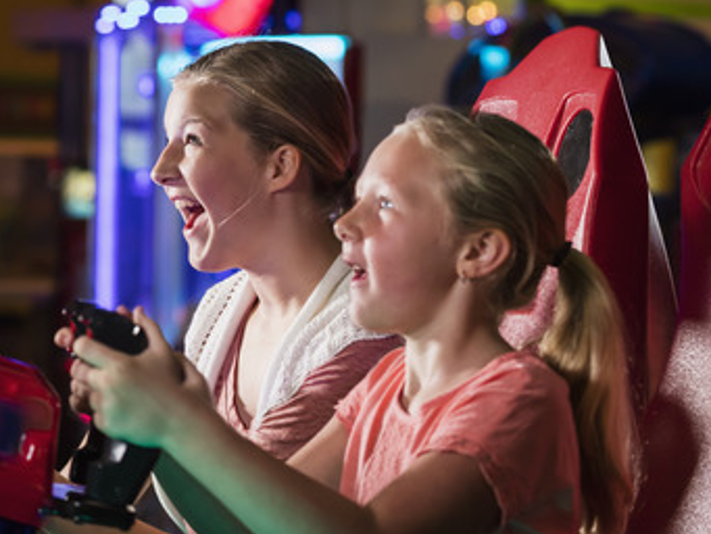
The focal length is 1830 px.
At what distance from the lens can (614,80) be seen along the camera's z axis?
1.81m

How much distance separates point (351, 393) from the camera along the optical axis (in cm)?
161

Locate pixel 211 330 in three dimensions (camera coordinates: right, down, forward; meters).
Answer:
(-0.16, 0.07, 1.98)

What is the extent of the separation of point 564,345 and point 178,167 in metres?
0.49

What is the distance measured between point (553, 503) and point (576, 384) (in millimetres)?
106

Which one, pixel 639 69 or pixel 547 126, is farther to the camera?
pixel 639 69

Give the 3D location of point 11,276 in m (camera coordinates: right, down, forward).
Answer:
(-2.45, 0.07, 12.91)

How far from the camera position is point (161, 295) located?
6.32 meters

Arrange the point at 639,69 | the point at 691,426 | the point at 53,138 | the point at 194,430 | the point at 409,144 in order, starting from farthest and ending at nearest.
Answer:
the point at 53,138 → the point at 639,69 → the point at 691,426 → the point at 409,144 → the point at 194,430

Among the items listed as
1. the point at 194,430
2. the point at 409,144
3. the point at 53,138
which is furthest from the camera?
the point at 53,138

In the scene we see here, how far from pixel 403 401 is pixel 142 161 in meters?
4.90

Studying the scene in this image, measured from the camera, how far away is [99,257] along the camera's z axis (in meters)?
6.29

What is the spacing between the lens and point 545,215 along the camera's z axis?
143cm

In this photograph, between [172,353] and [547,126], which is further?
[547,126]

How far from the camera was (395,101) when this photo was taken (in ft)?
18.2

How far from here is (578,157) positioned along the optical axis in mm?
1856

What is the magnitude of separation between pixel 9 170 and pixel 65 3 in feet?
4.56

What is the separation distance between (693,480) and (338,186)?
0.45 meters

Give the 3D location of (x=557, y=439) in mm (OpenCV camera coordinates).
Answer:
(148, 127, 1369)

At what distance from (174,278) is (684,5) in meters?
7.99

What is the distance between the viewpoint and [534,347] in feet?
5.08

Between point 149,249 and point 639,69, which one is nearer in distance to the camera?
point 639,69

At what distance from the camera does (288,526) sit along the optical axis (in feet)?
4.03
